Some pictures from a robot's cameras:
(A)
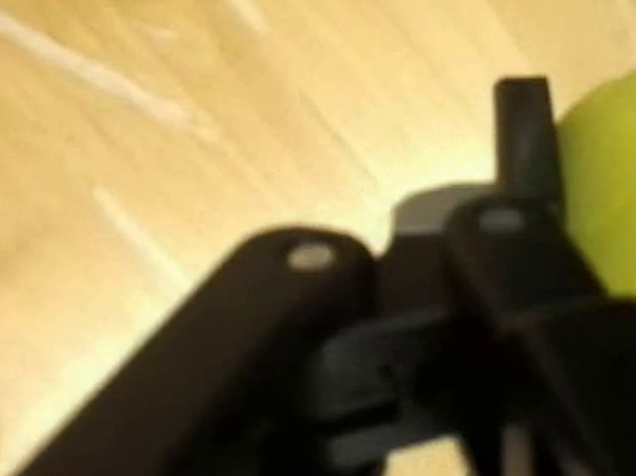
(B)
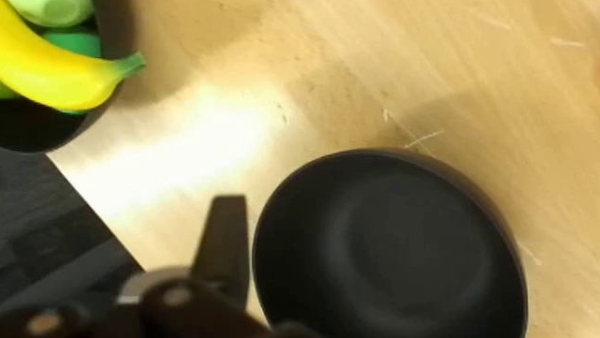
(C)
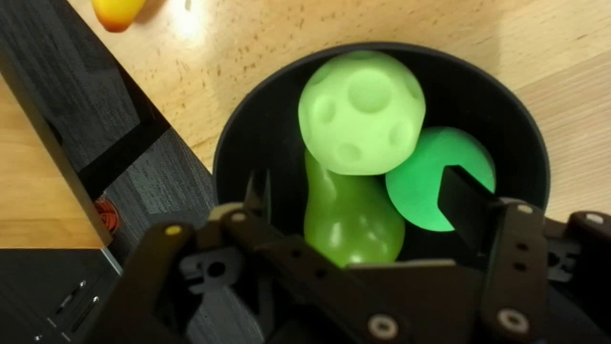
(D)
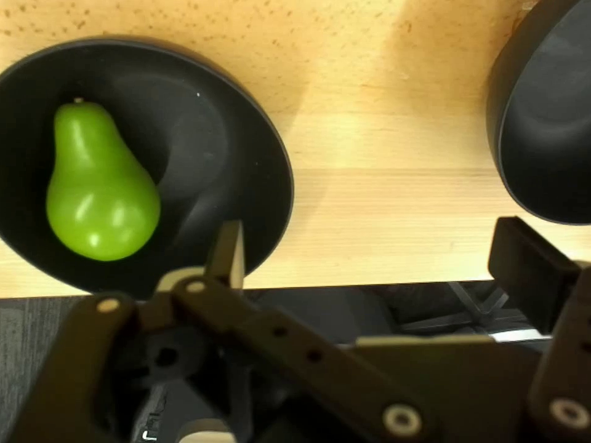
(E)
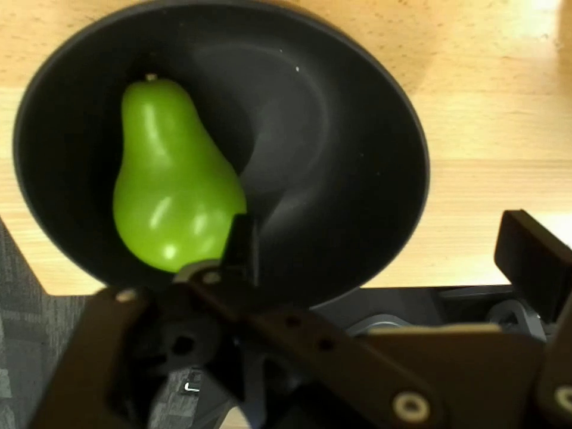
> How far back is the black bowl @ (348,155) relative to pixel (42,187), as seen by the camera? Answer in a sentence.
The depth of the black bowl @ (348,155) exceeds that of pixel (42,187) by 0.032 meters.
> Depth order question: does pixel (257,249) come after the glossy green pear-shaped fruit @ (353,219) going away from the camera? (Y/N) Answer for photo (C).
N
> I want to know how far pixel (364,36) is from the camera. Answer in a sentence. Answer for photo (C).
Pixel (364,36) lies at roughly 0.215 meters from the camera.
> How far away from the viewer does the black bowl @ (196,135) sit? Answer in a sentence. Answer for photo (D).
The camera sees the black bowl @ (196,135) at a depth of 0.289 meters.
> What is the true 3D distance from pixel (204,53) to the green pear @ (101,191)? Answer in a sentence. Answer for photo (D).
The vector from pixel (204,53) to the green pear @ (101,191) has a length of 0.103 meters.
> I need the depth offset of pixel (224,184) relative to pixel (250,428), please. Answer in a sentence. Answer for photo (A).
Depth-wise, pixel (224,184) exceeds pixel (250,428) by 0.145 meters.
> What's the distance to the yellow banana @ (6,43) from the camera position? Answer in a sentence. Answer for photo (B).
The depth of the yellow banana @ (6,43) is 0.433 meters.
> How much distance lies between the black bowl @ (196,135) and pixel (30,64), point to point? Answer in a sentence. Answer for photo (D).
Going straight from the black bowl @ (196,135) to pixel (30,64) covers 0.096 meters.
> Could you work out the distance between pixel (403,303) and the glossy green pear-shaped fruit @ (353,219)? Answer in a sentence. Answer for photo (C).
The straight-line distance between pixel (403,303) and the glossy green pear-shaped fruit @ (353,219) is 0.142 meters.
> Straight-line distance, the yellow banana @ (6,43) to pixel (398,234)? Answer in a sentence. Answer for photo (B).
Taking depth into account, the yellow banana @ (6,43) and pixel (398,234) are 0.271 meters apart.
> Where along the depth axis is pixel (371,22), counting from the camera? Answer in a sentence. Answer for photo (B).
From where the picture was taken, pixel (371,22) is about 0.426 meters away.
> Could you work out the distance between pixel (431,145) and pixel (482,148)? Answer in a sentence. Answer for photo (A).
Pixel (431,145) and pixel (482,148) sit about 0.013 meters from each other.
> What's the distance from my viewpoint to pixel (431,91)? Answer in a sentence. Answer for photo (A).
From where the picture was taken, pixel (431,91) is about 0.259 meters away.
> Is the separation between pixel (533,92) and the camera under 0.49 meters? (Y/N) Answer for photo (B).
Y
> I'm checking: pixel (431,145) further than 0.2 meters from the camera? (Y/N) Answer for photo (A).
Y
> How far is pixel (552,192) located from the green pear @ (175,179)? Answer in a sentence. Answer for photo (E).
The direct distance between pixel (552,192) and the green pear @ (175,179) works out to 0.204 meters.
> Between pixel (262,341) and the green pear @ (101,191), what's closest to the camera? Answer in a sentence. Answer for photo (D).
Of pixel (262,341) and the green pear @ (101,191), the shallower in depth is pixel (262,341).
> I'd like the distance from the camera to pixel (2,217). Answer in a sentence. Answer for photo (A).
The distance from the camera to pixel (2,217) comes out to 0.241 meters.
